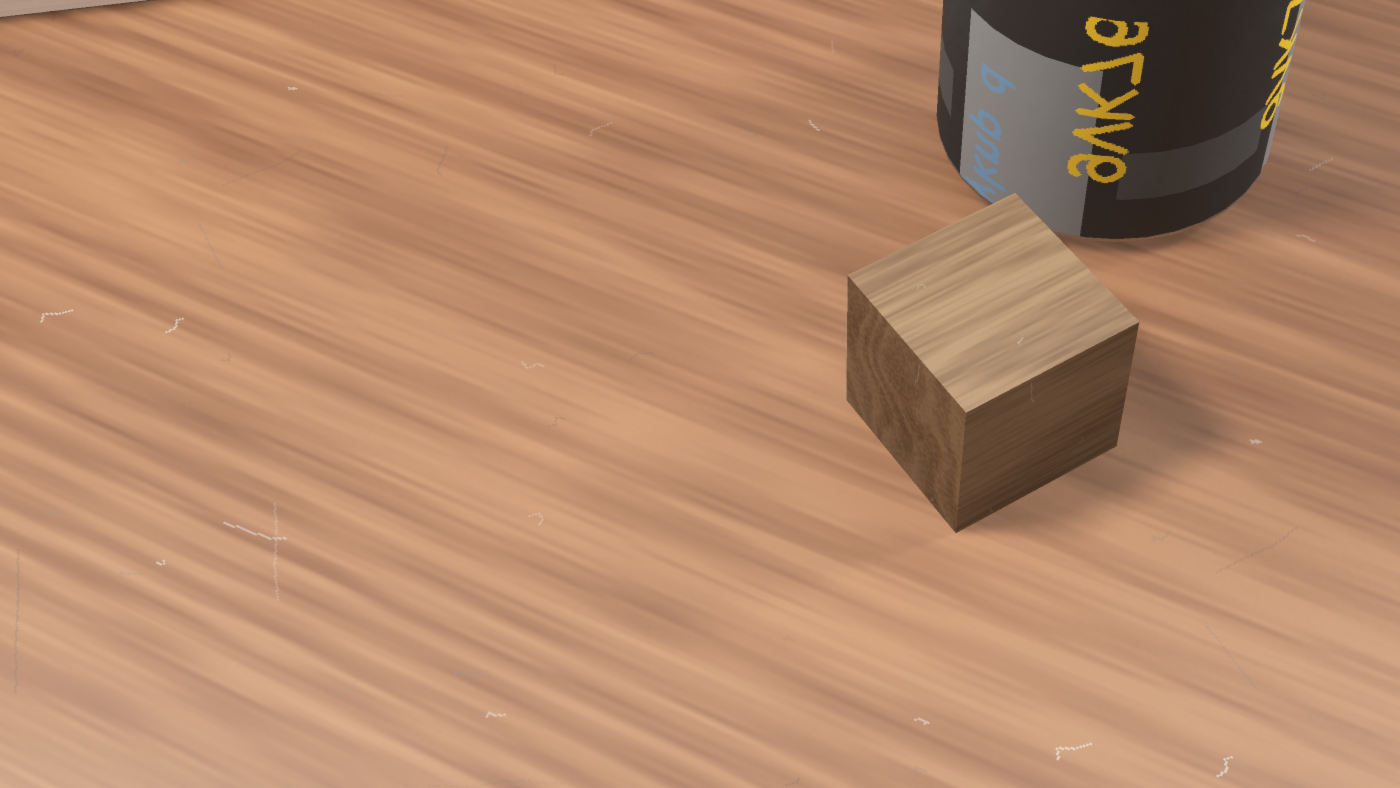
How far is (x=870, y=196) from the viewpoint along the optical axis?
0.47 m

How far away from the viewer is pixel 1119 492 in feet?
1.36

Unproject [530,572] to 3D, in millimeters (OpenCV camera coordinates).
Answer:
(-33, 35, 409)

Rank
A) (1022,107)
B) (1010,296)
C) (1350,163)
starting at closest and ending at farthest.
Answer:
(1010,296), (1022,107), (1350,163)

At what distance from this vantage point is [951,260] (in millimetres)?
401

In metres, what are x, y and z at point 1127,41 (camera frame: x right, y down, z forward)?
(0.082, -0.068, 0.403)

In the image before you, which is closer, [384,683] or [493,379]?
[384,683]

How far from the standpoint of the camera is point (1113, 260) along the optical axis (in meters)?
0.45

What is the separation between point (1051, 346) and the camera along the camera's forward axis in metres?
0.39

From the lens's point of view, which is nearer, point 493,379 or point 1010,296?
point 1010,296

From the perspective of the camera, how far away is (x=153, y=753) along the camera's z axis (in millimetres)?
389

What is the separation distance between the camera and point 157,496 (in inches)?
16.72

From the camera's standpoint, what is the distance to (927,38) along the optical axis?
495 mm

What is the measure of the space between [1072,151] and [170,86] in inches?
8.42

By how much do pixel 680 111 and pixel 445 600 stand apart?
13.8 centimetres

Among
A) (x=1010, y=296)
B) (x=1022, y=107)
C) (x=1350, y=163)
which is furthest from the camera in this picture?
(x=1350, y=163)

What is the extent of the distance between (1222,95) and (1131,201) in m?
0.03

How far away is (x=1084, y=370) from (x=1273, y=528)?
2.05 inches

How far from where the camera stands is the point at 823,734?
384 millimetres

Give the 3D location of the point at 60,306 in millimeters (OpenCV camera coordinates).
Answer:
(-139, -19, 457)

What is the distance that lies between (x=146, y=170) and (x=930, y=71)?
0.18m

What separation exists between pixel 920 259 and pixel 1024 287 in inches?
0.81
